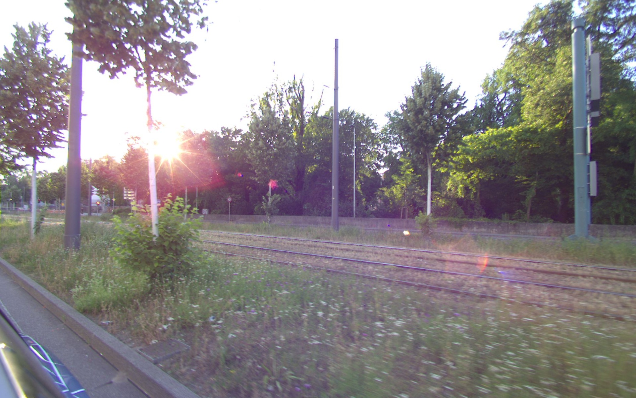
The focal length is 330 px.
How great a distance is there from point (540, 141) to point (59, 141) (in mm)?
24912

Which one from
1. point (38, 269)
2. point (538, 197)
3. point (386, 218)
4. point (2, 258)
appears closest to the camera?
point (38, 269)

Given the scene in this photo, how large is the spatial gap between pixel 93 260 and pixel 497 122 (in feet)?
154

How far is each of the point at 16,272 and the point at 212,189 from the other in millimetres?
38668

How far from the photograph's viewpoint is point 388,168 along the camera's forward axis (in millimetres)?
58094

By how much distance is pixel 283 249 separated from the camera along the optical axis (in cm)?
1036

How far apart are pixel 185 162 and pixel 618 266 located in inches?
999

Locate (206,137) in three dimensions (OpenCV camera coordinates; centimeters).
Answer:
(-1459, -801, 4521)

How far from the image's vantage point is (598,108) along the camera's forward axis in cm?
1321

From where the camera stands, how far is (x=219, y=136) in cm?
4324

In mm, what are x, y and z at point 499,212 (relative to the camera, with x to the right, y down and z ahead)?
(14476, 1087, 25725)

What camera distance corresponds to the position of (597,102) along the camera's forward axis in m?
12.9

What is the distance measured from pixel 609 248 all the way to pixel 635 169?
59.3 ft

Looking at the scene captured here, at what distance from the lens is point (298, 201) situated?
34343 millimetres

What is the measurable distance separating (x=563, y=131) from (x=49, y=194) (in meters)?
74.6

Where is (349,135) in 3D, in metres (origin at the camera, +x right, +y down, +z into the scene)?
(3.31, -5.60, 30.37)

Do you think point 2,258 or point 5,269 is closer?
point 5,269

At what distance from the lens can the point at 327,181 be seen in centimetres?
3135

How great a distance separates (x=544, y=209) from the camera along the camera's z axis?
23673 millimetres

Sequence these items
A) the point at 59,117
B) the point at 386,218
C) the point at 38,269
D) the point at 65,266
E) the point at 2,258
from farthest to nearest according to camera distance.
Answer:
the point at 386,218, the point at 59,117, the point at 2,258, the point at 38,269, the point at 65,266

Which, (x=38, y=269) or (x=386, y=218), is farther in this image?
(x=386, y=218)

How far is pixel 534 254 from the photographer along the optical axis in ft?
31.0
